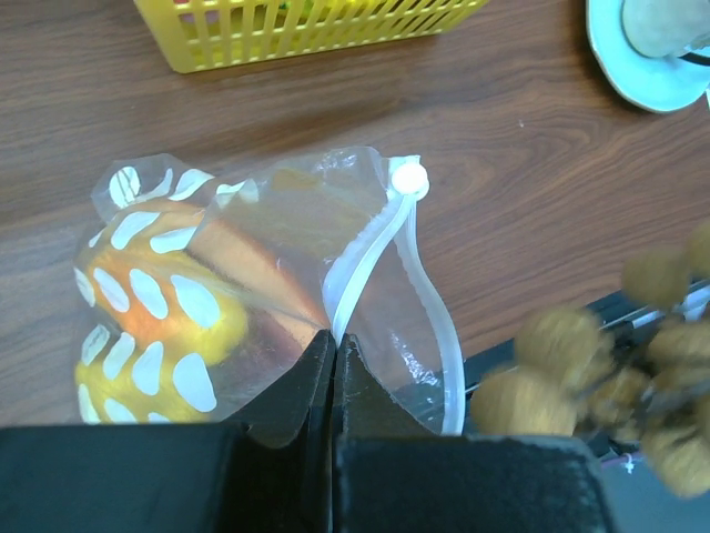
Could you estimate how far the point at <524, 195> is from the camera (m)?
It's about 0.445 m away.
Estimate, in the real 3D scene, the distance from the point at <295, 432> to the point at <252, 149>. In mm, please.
Around 329 mm.
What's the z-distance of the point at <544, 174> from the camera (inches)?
Approximately 17.8 in.
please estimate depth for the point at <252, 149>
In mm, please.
Somewhere near 362 mm.
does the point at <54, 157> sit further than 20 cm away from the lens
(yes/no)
yes
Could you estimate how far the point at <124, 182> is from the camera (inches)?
13.1 in or so.
